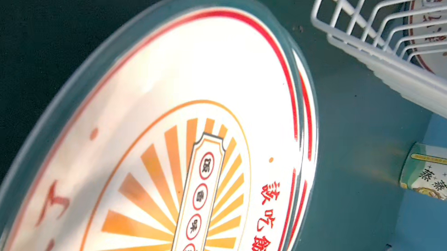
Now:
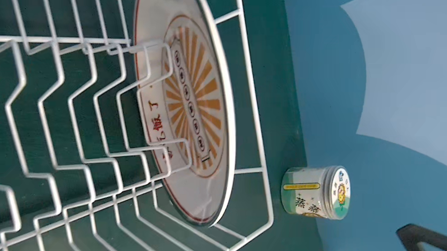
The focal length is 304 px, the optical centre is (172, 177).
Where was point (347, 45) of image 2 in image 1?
out of view
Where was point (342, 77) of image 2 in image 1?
out of view
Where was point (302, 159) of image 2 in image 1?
[421, 139]
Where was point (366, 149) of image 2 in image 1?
out of view
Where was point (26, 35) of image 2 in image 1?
out of view
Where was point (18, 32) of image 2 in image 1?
out of view
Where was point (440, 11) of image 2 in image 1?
out of view
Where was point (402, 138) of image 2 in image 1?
out of view
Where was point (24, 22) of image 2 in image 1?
out of view
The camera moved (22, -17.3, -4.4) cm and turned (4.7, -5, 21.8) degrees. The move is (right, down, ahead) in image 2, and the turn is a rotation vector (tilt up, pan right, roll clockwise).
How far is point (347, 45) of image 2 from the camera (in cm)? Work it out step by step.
In image 1: out of view, so can't triangulate
Depth by eye ≈ 54.7 cm
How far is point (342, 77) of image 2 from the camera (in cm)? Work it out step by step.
In image 1: out of view, so can't triangulate
Depth by eye ≈ 56.7 cm
